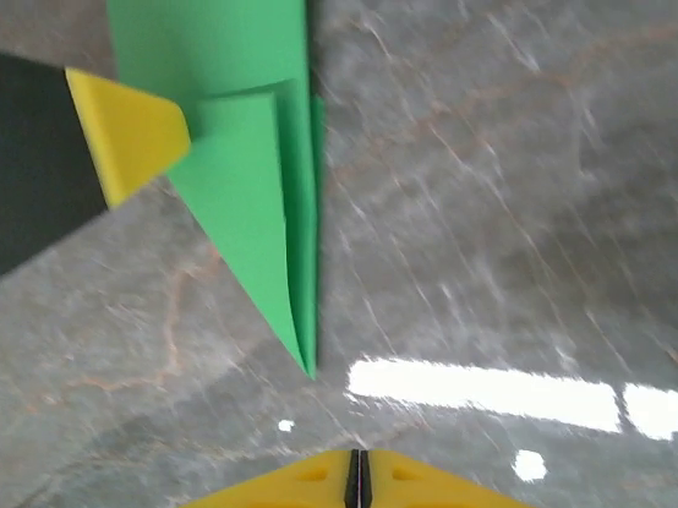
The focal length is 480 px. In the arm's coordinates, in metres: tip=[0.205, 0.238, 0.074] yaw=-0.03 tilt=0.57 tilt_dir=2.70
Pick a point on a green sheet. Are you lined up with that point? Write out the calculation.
Green sheet: pixel (223, 58)
Spot straight below the gripper: (463, 364)
Error right in the image ≈ -0.087 m
Error up in the image ≈ 0.095 m
Image right, in the arm's axes = (cos(yaw), sin(yaw)) = (cos(-0.03), sin(-0.03)) = (1.000, -0.030)
Image up, in the arm's axes = (-sin(yaw), cos(yaw)) = (0.030, 1.000)
Move = error right · image right + error up · image up = -0.087 · (1.000, -0.030) + 0.095 · (0.030, 1.000) = (-0.084, 0.098) m
Goal = tip + move = (0.205, 0.238) + (-0.084, 0.098) = (0.121, 0.336) m
Distance to move = √((-0.084)² + 0.098²) = 0.129 m
Lined up (within 0.02 m)? 0.129 ≥ 0.02, so no
